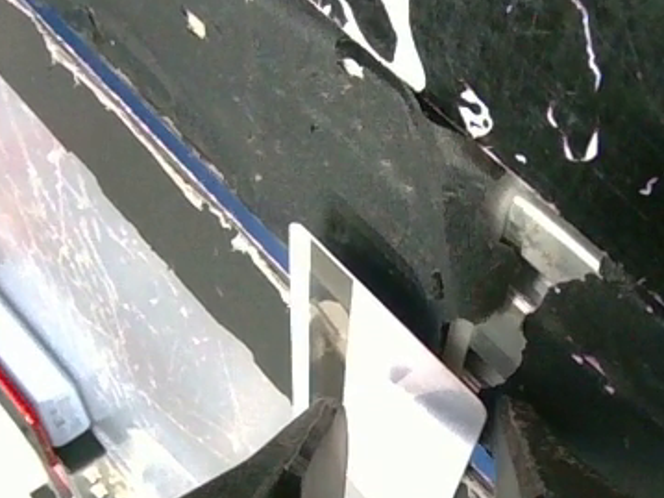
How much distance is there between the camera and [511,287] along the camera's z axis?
123 mm

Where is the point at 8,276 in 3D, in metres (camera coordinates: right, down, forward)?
(-0.200, 0.019, 0.541)

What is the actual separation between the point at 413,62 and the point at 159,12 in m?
0.085

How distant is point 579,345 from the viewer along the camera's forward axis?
0.383 feet

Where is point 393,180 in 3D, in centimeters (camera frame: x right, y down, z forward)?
(1.1, -1.1, 13.7)

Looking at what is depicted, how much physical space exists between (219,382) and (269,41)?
15.1 cm

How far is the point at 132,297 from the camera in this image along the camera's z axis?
312 mm

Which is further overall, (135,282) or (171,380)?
(171,380)

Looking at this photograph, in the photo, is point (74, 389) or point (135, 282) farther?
point (74, 389)

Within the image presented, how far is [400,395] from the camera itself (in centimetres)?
16.1

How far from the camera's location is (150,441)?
44.5 cm

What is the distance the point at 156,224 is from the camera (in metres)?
0.239

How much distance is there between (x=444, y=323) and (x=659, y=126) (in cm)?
6.5

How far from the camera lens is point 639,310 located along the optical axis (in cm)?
10.3

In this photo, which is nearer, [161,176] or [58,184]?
[161,176]

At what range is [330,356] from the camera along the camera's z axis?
181 millimetres

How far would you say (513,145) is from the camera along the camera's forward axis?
108mm

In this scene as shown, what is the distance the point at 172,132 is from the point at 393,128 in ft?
0.295

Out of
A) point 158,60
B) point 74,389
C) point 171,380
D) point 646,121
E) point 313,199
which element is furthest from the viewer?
point 74,389

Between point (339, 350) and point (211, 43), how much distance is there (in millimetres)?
68

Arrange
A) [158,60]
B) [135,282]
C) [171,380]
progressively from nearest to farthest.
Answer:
[158,60] → [135,282] → [171,380]

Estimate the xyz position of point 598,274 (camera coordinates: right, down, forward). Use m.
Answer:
(0.037, 0.003, 0.106)

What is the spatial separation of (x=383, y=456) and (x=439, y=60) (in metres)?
0.103
